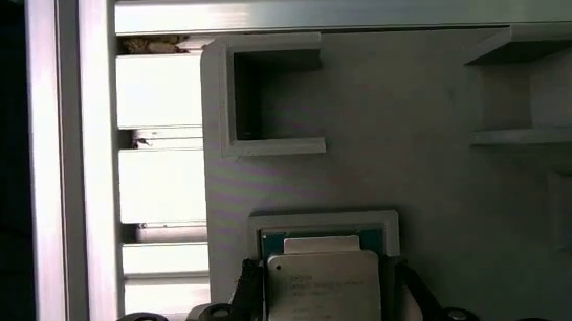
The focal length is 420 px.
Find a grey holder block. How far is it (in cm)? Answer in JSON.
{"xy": [545, 73], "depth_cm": 15.8}
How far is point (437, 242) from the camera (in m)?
0.168
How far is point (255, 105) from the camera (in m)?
0.162
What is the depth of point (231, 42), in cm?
13.1
